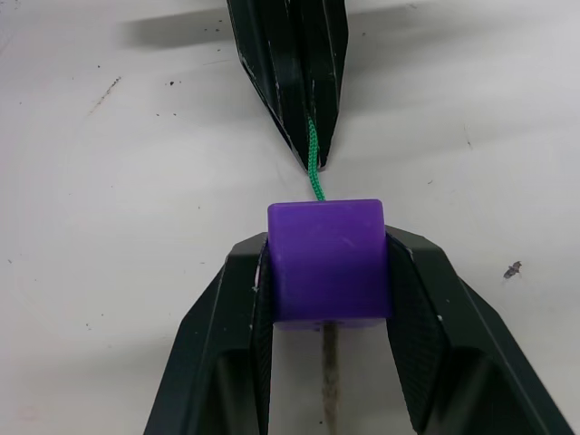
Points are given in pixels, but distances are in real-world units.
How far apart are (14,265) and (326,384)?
0.331 ft

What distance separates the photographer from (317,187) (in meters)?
0.113

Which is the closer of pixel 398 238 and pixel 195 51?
pixel 398 238

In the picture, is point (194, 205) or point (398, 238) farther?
point (194, 205)

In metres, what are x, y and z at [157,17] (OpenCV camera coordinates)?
(-0.053, -0.079, 0.141)

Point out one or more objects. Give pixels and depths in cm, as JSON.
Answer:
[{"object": "purple block", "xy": [328, 263], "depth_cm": 8.0}]

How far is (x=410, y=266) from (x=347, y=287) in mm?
15

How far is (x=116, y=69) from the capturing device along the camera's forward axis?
0.134 meters

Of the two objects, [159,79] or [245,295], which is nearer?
[245,295]

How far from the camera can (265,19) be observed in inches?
3.96

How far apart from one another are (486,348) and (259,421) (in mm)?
43

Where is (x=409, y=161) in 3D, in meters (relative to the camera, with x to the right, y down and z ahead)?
(0.039, -0.017, 0.117)

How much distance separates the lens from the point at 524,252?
107 mm

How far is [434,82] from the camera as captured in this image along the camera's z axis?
0.420 ft

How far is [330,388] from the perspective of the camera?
3.59 inches

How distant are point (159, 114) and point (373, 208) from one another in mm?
86

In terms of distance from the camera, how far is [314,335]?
9.6 centimetres

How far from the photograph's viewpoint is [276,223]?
0.084 m
